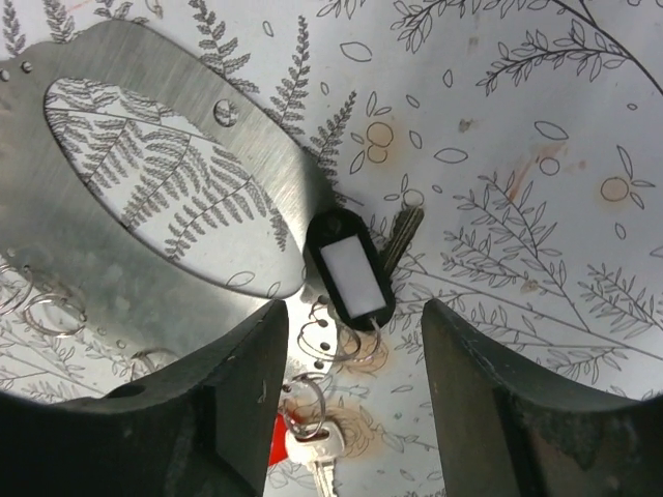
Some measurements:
larger camera distance the spot at pixel (x=201, y=389) or the spot at pixel (x=615, y=292): spot at pixel (x=615, y=292)
dist the spot at pixel (x=195, y=337) to the spot at pixel (x=571, y=224) (cm): 15.0
distance between the spot at pixel (x=457, y=203) and the spot at pixel (x=201, y=389) (cm): 10.6
depth to the spot at pixel (x=195, y=337) (cm): 18.7
distance the spot at pixel (x=615, y=292) to the spot at pixel (x=426, y=86) (cm): 9.6
camera depth of the spot at pixel (x=457, y=203) (cm): 15.1
the spot at pixel (x=571, y=224) camera distance (cm): 14.6
